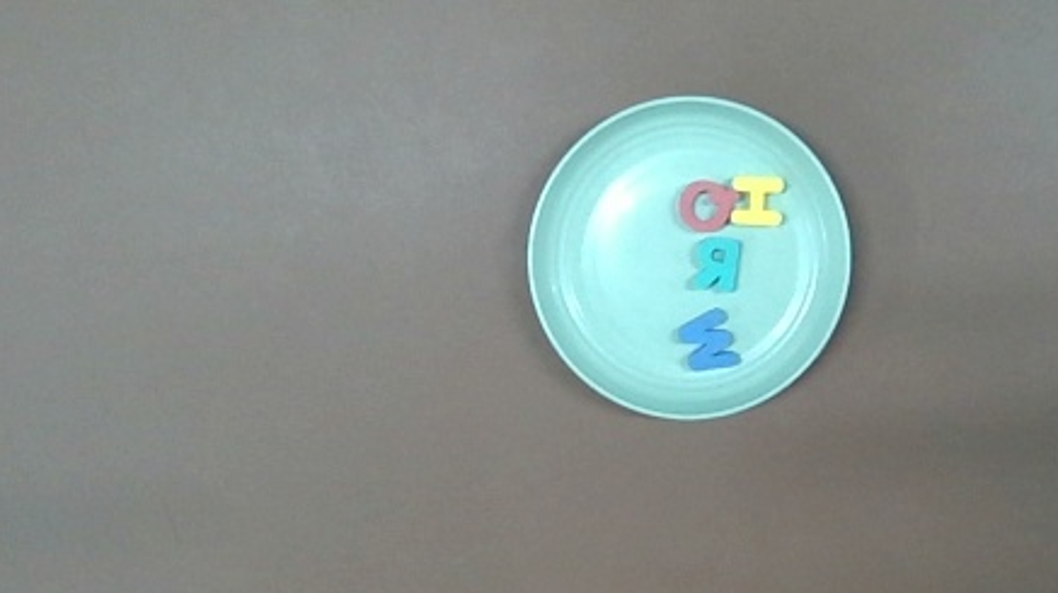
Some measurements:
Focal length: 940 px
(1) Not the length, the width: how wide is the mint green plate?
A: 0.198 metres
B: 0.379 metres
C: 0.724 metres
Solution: A
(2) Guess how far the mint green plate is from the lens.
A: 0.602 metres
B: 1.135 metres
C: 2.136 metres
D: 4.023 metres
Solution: A
